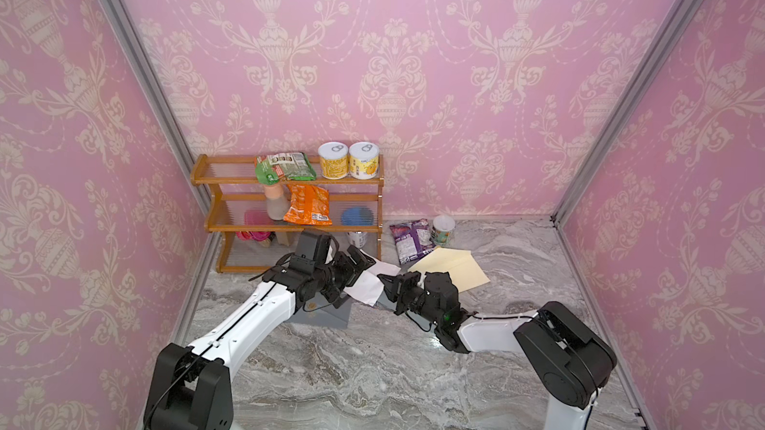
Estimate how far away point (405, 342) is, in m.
0.946
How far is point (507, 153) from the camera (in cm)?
106.2
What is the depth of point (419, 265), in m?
1.082
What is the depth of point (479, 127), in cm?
98.9
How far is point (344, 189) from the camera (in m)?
1.172
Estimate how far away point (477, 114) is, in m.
0.961
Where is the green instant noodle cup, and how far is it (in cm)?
(443, 225), 111.6 cm
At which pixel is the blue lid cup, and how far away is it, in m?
(355, 216), 1.080 m
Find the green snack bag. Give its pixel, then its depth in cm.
(273, 168), 88.4 cm
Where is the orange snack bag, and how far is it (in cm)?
(309, 205), 100.4 cm
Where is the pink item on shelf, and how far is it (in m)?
(253, 216), 1.049 m
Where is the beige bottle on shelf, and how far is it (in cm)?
(276, 203), 97.8 cm
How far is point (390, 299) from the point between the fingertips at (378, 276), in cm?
8.4
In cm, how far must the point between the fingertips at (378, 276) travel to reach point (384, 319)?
15.2
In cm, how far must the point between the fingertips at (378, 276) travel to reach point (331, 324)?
19.7
